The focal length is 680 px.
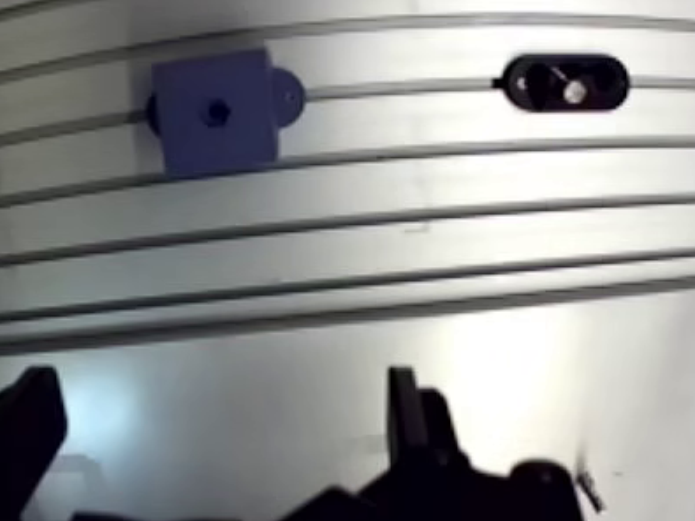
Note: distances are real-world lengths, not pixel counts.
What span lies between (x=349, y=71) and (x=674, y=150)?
0.920 feet

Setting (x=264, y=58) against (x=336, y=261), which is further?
(x=336, y=261)

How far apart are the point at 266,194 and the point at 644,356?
360 mm

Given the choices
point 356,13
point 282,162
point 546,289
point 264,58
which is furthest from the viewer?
point 546,289

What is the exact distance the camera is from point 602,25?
0.49 metres

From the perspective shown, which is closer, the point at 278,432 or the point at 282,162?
the point at 282,162

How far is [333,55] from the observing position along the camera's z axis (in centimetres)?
48.3

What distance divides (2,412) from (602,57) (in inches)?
19.18

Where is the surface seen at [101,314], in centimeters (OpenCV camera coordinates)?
(-20.4, 4.3, 53.3)

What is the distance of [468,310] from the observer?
0.55 meters

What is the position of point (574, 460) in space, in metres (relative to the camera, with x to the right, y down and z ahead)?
(0.215, 0.186, 0.593)

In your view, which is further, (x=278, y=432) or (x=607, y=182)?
(x=278, y=432)

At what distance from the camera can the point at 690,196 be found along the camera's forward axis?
53.7 cm

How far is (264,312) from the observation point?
1.779ft

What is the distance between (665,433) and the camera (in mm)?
591

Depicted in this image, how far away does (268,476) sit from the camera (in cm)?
57.7

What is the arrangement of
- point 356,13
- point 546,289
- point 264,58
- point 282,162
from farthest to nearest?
point 546,289, point 282,162, point 356,13, point 264,58

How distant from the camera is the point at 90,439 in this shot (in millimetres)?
552

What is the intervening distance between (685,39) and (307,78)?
315mm

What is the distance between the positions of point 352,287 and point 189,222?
0.14m

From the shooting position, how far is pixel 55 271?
51.8 cm

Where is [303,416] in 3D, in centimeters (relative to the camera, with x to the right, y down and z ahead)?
(-3.7, 13.2, 56.1)

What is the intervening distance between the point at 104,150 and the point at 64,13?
0.11m
